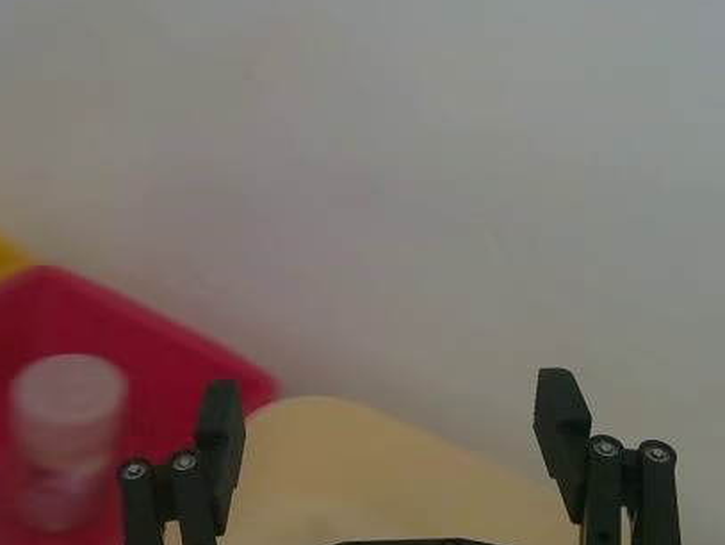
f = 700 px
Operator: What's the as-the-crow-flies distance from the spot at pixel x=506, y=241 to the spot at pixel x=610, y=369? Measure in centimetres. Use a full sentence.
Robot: Taking depth into account, the spot at pixel x=506, y=241 and the spot at pixel x=610, y=369 are 9.1 cm apart.
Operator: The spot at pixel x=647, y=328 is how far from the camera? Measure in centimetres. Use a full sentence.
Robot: The scene depth at the spot at pixel x=647, y=328 is 37.1 cm.
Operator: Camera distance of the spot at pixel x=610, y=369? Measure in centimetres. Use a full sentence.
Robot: By my estimate, the spot at pixel x=610, y=369 is 38.7 cm from the camera.
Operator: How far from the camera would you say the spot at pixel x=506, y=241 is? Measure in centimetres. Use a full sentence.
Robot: The distance from the camera to the spot at pixel x=506, y=241 is 38.1 cm.
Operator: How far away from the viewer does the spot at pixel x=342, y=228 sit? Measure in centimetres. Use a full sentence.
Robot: The spot at pixel x=342, y=228 lies at roughly 41.0 cm from the camera.
